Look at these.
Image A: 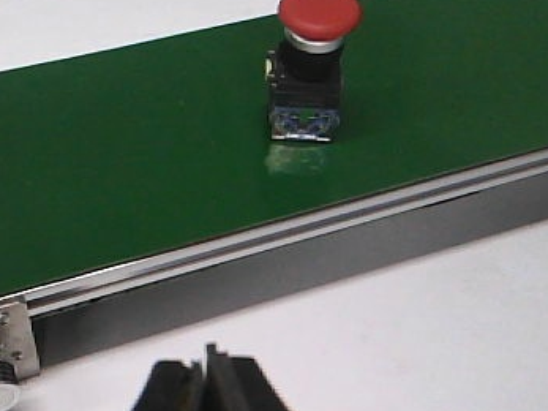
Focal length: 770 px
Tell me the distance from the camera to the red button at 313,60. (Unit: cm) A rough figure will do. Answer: 37 cm
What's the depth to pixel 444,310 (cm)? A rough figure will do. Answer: 43 cm
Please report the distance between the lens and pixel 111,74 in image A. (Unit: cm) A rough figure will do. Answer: 43 cm
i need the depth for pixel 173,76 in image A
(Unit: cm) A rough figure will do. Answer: 44 cm
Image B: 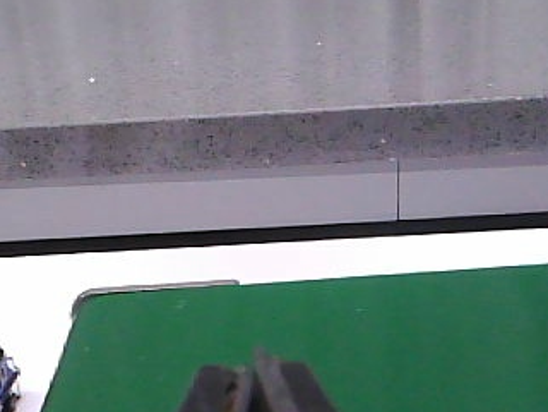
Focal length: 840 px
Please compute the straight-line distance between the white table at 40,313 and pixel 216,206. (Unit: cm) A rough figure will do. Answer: 14 cm
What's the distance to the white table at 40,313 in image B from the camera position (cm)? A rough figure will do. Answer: 52 cm
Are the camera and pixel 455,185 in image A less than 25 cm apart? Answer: Nope
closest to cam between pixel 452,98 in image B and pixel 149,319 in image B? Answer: Pixel 149,319 in image B
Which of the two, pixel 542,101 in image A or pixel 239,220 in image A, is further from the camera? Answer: Pixel 542,101 in image A
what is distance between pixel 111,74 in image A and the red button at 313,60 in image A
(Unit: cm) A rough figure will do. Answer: 13 cm
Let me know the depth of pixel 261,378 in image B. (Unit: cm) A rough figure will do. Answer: 11 cm
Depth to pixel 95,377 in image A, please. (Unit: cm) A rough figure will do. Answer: 39 cm
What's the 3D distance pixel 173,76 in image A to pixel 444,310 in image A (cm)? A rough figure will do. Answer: 20 cm
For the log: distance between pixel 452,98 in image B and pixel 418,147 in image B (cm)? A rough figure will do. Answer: 4 cm
